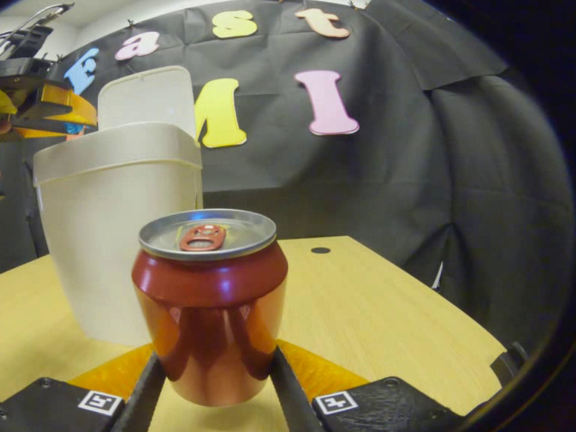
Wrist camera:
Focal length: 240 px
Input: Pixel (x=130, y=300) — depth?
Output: 20.6 cm
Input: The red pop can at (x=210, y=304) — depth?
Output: 6.7 cm
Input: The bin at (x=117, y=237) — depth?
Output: 19.2 cm
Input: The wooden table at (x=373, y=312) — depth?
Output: 32.7 cm
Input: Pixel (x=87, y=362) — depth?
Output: 15.2 cm
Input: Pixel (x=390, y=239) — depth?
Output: 78.9 cm
